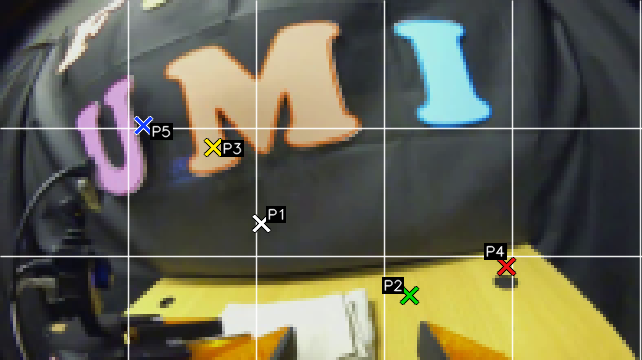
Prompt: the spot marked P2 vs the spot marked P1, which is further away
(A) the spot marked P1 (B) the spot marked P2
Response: A

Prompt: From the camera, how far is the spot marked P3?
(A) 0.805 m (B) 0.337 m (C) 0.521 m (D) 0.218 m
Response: C

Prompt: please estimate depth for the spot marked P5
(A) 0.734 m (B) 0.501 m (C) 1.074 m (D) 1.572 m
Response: B

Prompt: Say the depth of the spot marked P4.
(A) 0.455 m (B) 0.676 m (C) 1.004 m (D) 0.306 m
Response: A

